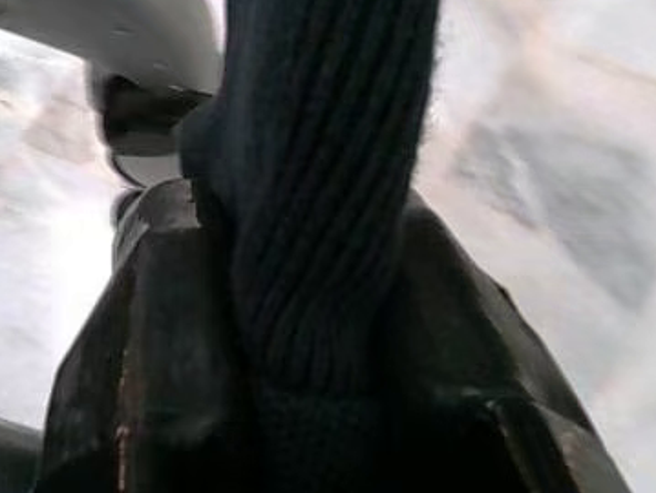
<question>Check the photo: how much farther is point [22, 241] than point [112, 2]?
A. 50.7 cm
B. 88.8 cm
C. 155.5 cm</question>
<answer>A.</answer>
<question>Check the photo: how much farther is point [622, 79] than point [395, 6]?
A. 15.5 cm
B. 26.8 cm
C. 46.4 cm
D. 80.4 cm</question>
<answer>D.</answer>
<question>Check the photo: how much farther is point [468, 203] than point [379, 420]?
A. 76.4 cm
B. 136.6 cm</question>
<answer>A.</answer>
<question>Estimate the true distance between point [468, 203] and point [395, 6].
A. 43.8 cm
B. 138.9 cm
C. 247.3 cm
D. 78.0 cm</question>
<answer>D.</answer>
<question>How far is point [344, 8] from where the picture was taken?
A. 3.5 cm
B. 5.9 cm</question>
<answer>B.</answer>
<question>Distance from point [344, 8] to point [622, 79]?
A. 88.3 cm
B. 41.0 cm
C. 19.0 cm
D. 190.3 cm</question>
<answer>A.</answer>
